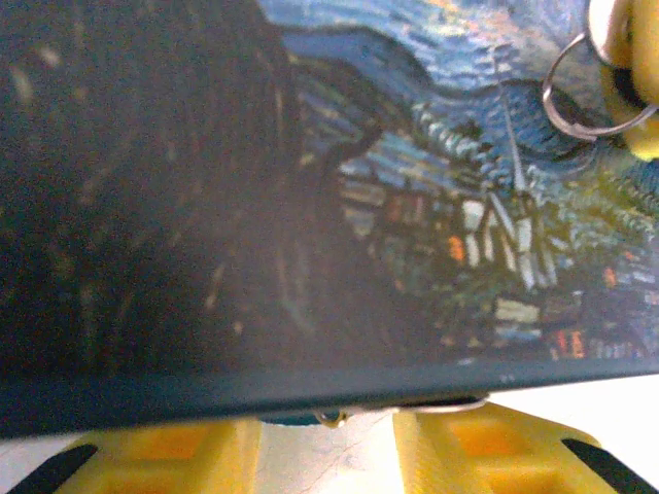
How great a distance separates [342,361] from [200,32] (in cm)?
2.8

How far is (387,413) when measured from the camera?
12.3 cm

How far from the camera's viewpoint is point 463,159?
48mm

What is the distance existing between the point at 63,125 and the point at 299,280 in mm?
19

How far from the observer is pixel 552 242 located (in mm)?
54

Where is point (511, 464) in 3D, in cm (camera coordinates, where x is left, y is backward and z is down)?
(-2.7, -5.7, 3.1)

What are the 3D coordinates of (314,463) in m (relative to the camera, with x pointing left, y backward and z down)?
(0.002, -0.107, 0.057)

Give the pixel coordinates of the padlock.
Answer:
(320, 416)

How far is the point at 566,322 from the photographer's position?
0.168ft

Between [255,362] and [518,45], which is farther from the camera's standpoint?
[518,45]

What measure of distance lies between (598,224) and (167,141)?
0.07 m

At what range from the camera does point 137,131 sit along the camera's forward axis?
1.07 inches

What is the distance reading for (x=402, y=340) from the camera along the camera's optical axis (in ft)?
0.12

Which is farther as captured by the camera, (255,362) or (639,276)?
(639,276)

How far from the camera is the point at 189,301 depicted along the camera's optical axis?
0.03 meters

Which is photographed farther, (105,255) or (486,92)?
(486,92)

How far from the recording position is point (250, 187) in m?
0.03

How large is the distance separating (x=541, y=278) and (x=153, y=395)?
1.82 inches
